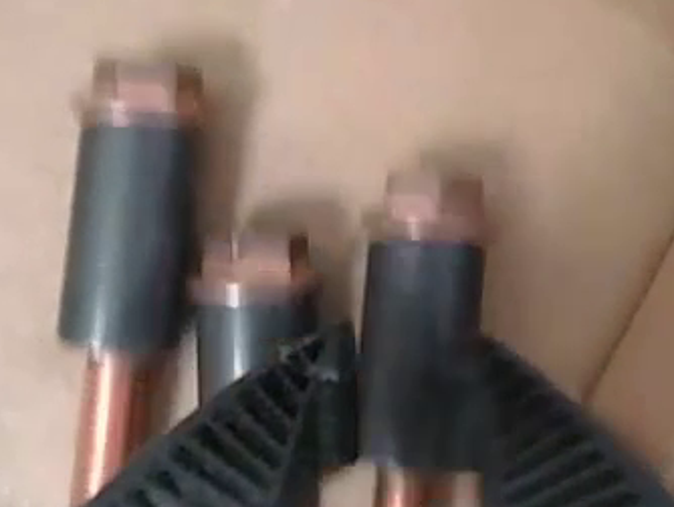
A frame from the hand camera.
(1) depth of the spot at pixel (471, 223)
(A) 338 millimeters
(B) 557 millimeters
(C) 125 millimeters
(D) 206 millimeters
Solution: (C)
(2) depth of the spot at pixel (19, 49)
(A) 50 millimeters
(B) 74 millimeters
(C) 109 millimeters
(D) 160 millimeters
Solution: (D)
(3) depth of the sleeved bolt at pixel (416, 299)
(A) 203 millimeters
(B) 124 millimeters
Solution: (B)
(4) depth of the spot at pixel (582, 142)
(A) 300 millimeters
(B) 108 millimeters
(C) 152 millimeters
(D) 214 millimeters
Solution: (C)
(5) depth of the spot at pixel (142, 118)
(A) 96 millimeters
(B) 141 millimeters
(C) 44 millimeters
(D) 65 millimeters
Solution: (B)
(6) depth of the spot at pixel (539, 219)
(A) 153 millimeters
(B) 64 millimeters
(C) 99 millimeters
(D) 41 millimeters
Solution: (A)
